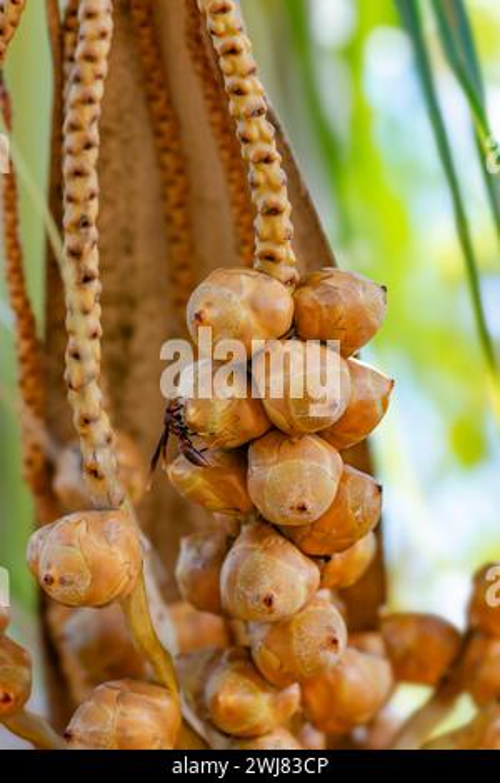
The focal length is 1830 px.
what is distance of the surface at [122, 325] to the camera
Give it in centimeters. 61.7
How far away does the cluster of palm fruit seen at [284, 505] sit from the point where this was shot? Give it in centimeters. 47.1
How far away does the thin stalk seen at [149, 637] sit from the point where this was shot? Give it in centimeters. 49.7
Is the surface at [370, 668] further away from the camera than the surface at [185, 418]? Yes.
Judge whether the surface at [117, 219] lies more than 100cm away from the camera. No.
